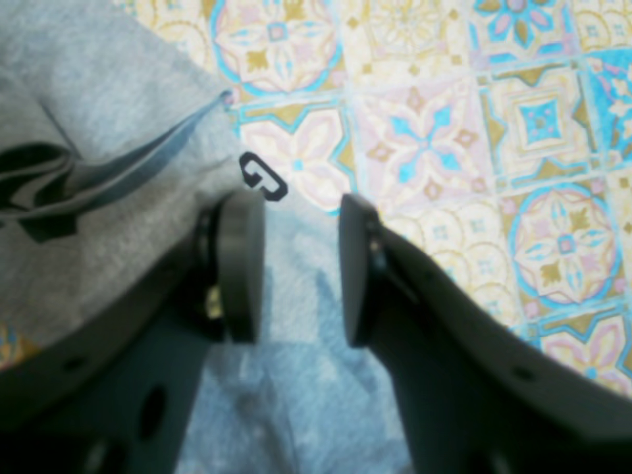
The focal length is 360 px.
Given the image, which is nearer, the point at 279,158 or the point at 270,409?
the point at 270,409

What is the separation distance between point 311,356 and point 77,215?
136 millimetres

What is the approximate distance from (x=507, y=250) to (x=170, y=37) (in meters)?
0.262

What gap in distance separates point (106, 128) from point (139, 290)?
13.6cm

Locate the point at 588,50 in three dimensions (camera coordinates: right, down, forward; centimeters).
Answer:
(20.6, -14.1, 28.3)

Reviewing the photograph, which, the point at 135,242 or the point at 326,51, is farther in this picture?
the point at 326,51

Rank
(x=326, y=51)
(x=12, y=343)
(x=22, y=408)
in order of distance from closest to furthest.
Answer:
1. (x=22, y=408)
2. (x=12, y=343)
3. (x=326, y=51)

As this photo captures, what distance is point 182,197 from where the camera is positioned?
0.601 ft

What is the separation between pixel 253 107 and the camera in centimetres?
22.7

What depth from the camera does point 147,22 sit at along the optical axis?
0.217 metres

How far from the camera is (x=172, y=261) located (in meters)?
0.086

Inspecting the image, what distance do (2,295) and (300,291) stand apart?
14.5 centimetres

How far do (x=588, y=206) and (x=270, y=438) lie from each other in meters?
0.268

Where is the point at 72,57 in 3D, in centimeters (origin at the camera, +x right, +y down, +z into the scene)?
(-12.3, -9.1, 17.5)

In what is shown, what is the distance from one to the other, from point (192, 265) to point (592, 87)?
1.082ft

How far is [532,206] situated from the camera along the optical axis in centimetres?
26.2

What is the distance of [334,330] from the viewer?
0.194 m

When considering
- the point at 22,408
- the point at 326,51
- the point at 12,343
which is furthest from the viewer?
the point at 326,51

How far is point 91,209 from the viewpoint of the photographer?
0.172 meters

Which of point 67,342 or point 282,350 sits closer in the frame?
point 67,342

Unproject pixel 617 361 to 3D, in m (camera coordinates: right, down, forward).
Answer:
(0.213, 0.088, 0.266)

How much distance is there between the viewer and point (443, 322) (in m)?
0.067

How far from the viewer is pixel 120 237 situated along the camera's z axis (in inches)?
6.86
